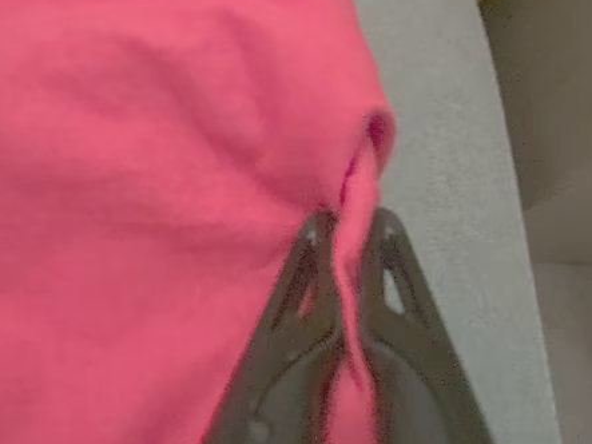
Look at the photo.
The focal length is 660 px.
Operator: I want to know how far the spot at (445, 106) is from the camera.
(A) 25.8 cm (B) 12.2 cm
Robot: (A)
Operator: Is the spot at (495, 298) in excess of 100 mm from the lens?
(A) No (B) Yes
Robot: (B)
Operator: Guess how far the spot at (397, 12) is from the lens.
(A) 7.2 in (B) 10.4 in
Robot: (B)
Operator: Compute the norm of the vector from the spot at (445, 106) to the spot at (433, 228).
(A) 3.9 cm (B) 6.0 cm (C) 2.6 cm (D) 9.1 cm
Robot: (B)
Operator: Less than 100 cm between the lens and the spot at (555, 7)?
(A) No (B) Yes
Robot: (B)
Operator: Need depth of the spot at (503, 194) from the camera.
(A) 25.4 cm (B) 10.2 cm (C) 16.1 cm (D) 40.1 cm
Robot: (A)
